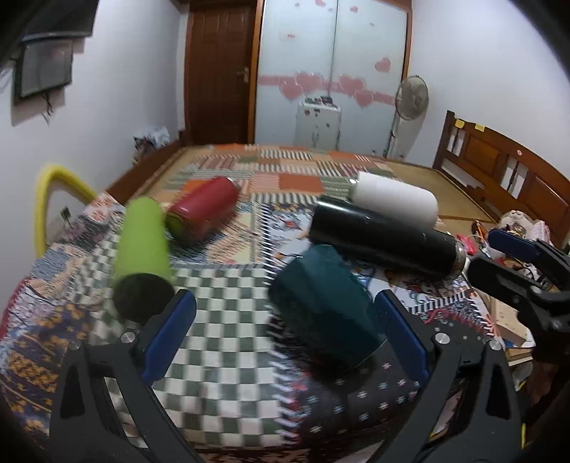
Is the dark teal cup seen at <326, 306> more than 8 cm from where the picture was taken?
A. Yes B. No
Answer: A.
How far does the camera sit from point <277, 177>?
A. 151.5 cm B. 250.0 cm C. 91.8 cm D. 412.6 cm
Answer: C.
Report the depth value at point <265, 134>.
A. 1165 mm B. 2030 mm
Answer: B.
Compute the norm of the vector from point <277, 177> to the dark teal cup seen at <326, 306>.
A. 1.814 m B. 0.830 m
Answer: B.
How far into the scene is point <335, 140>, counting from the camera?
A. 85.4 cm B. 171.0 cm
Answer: B.
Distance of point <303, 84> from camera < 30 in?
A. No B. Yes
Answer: A.
